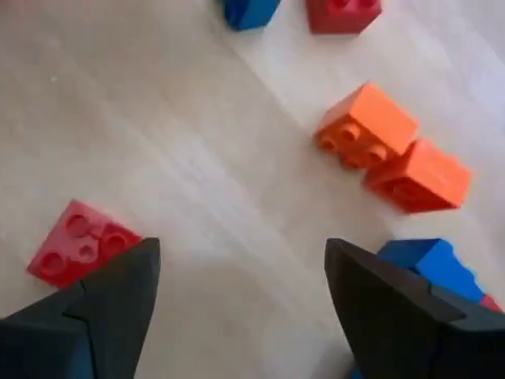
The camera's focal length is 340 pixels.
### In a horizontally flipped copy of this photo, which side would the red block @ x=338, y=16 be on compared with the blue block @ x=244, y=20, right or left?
left

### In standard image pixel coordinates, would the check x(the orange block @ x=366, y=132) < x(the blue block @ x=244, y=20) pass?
no

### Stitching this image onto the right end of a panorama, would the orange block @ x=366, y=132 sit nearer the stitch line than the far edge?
no

